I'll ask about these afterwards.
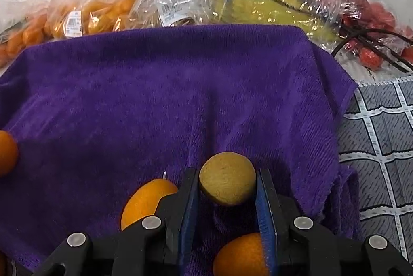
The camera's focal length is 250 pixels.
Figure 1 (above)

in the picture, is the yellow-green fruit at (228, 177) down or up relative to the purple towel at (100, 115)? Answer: down
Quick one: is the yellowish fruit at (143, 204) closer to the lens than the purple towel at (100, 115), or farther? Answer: closer
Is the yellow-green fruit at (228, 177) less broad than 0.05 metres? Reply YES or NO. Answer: YES.
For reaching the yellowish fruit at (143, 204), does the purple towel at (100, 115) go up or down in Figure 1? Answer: down
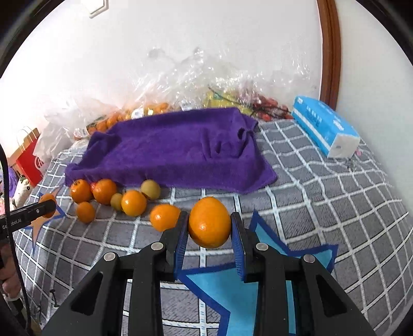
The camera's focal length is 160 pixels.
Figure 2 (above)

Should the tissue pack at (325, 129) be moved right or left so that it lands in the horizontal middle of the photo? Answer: left
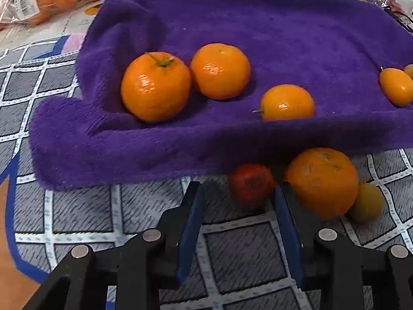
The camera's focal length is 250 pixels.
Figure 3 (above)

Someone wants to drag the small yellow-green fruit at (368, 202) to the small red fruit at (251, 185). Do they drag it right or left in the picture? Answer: left
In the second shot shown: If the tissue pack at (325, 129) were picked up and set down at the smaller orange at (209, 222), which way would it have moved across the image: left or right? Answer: left
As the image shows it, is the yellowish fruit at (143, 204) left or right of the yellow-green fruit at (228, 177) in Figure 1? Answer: left
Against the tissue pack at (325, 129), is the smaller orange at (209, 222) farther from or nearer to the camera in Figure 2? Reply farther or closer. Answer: closer
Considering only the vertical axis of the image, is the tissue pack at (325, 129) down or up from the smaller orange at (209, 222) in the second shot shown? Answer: up
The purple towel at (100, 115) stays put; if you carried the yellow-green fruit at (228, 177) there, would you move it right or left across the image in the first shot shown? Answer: left
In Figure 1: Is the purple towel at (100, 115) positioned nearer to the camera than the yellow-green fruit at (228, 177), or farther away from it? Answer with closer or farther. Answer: farther
